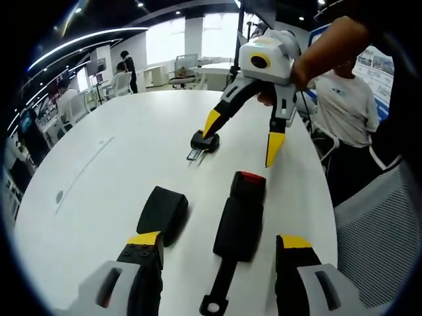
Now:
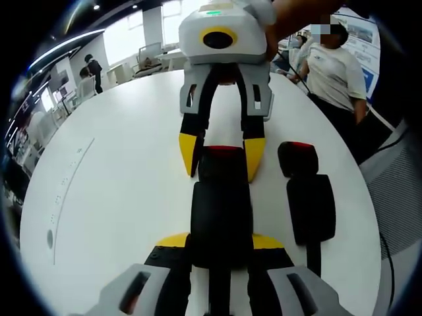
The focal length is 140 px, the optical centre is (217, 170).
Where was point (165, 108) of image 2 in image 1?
[170, 126]
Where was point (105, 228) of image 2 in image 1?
[102, 199]
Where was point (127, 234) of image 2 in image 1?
[113, 206]
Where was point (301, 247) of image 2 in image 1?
[216, 257]
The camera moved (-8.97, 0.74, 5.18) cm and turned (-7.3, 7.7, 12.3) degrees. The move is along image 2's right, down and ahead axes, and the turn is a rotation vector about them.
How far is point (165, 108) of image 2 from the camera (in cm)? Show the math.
Match in image 1: (170, 126)
Lens distortion: too large to triangulate
Depth by eye ~ 26.8 cm
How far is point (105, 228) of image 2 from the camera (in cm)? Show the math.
Match in image 1: (102, 199)
Lens distortion: too large to triangulate
Depth by eye ~ 12.1 cm
